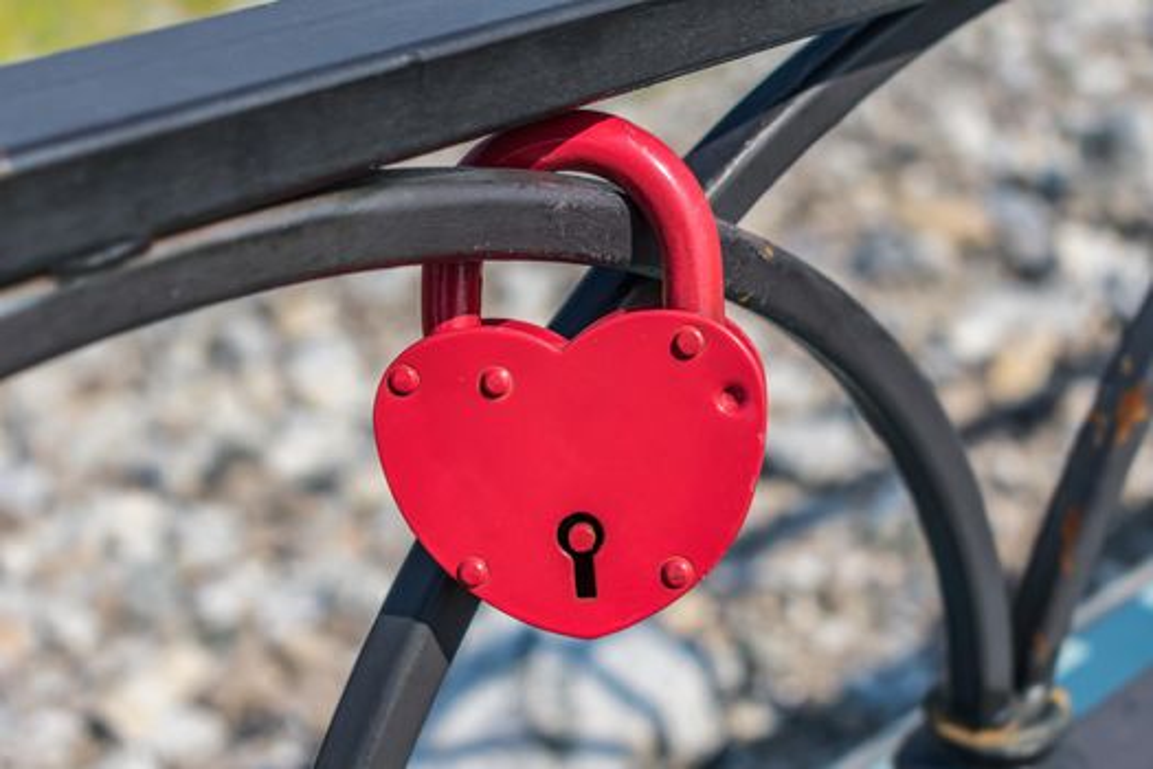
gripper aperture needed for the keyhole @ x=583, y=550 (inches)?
0.2

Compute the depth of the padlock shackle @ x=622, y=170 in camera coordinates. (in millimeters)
409

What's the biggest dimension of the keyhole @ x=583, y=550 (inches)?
0.5

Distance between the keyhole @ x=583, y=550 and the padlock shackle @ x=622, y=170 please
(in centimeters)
5.6

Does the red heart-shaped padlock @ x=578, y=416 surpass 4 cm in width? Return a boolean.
true

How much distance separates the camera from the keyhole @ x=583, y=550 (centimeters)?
42.2

